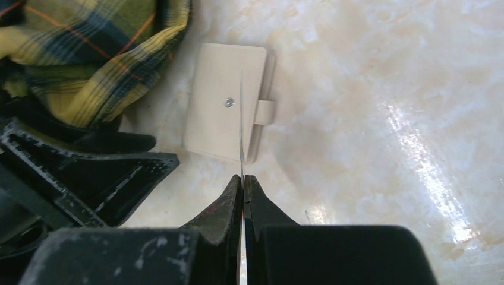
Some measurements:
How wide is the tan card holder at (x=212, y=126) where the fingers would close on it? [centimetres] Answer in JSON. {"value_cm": 8.2}
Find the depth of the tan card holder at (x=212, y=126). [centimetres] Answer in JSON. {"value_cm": 24.0}
